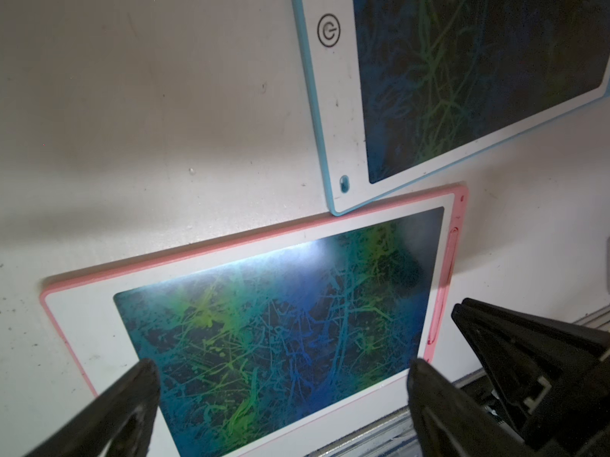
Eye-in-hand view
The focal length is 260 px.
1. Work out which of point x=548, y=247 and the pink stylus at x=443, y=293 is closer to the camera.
The pink stylus at x=443, y=293
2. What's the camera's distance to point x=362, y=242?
19.2 centimeters
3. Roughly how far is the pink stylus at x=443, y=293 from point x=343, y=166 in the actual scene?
17.5 centimeters
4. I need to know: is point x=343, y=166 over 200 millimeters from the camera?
No
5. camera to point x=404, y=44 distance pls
15.2 centimeters
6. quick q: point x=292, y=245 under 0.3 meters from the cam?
Yes
